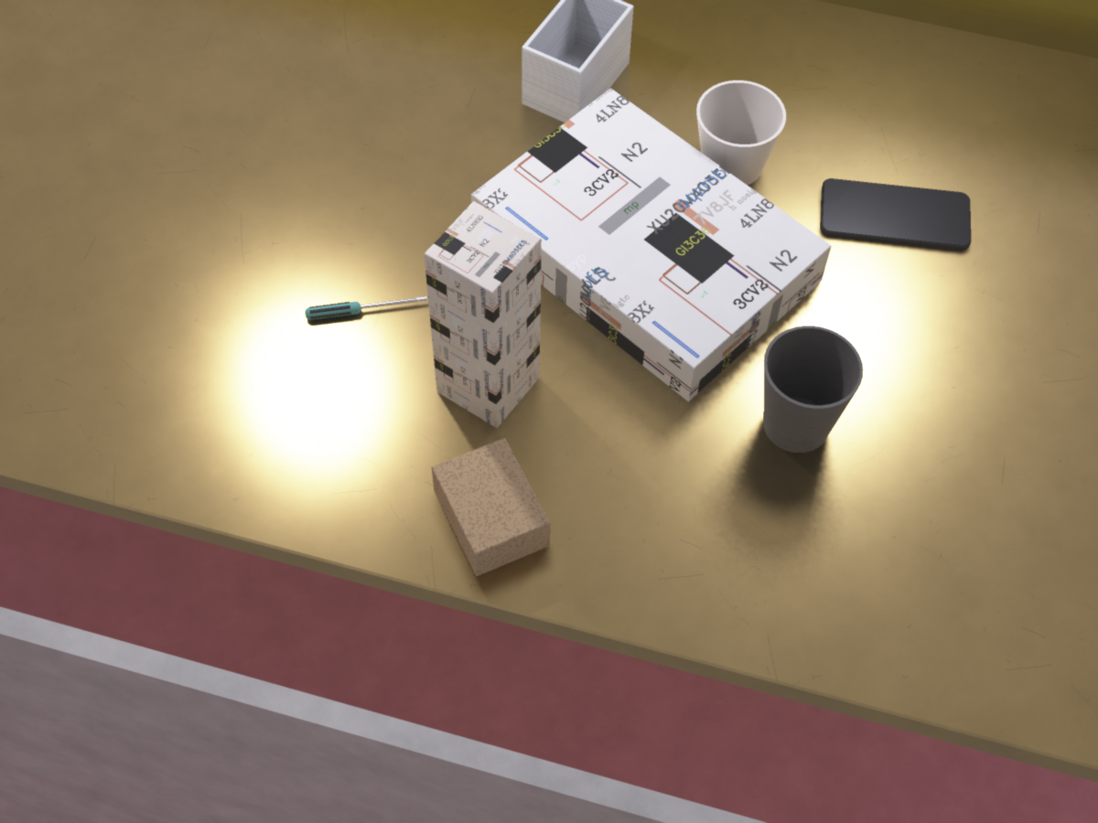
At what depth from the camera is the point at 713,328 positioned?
138.2 centimetres

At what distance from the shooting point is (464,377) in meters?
1.35

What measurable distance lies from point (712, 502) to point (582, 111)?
17.27 inches

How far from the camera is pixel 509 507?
129.5cm

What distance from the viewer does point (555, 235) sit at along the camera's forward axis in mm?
1437

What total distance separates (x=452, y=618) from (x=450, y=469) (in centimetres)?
99.9

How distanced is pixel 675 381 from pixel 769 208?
204 millimetres

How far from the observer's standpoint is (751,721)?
2.20 m

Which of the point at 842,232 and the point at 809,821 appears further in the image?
the point at 809,821

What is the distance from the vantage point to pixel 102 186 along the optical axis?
153.6cm

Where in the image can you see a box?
(656, 241)

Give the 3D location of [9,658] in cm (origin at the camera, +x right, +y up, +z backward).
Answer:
(-42.2, -19.4, -117.1)

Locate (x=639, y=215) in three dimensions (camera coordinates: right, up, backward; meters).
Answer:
(0.087, 0.190, -1.451)

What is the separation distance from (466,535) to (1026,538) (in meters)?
0.50

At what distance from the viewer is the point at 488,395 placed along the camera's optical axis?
4.427 ft

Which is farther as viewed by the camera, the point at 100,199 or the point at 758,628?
the point at 100,199

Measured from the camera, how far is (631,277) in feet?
4.63

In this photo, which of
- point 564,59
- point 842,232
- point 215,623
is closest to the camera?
point 842,232
